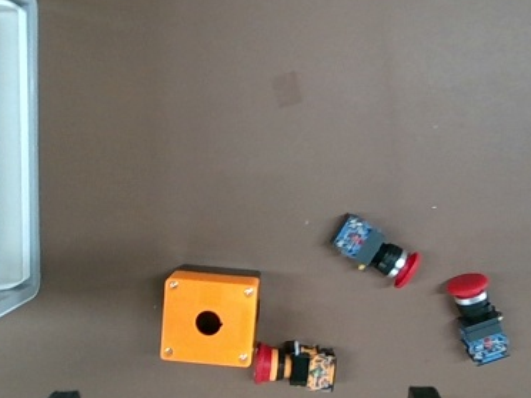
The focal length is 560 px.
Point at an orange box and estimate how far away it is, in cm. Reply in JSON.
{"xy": [210, 307], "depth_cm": 46.7}
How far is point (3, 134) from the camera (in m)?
0.469
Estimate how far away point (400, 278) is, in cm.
50.0
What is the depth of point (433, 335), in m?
0.528
